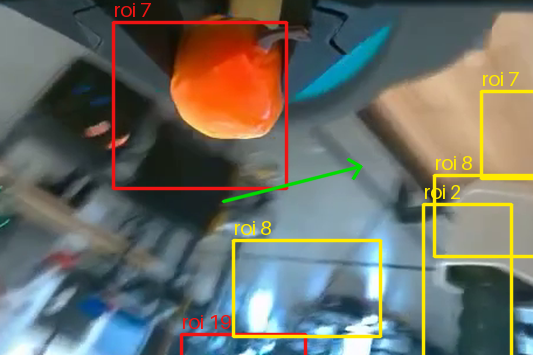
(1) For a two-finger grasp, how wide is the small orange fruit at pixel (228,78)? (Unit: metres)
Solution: about 0.026 m
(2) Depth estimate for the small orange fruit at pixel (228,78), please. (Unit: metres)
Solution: about 0.086 m
